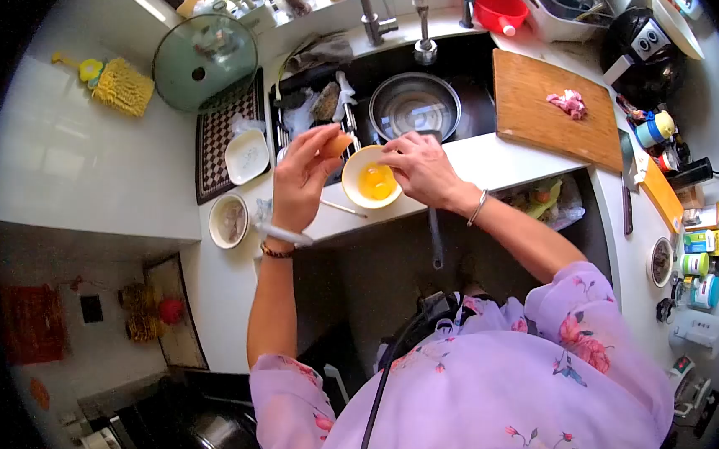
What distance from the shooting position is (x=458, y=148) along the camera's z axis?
0.530 m

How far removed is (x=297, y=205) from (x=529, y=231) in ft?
0.984

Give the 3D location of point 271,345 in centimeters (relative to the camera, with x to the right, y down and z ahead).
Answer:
(-12.5, 16.6, 31.4)

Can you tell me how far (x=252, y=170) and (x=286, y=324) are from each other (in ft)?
1.617

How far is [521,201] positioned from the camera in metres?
0.591

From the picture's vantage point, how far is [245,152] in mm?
668

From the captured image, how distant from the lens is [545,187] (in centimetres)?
56.6

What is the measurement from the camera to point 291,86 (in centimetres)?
70.3

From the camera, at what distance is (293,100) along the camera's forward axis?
70.7 centimetres

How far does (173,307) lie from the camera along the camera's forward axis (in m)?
0.701

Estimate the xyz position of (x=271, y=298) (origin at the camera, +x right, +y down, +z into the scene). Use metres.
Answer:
(-0.118, 0.097, 0.320)

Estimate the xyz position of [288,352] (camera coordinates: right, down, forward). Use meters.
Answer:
(-0.105, 0.182, 0.328)

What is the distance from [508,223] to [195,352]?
0.954 metres

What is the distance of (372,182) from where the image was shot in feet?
1.838

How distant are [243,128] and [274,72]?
0.235m

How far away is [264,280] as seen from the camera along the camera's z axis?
0.323 m
